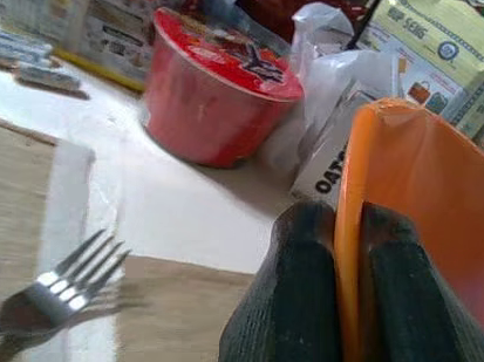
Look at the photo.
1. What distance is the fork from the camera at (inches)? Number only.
8.4
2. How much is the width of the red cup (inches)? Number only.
4.2
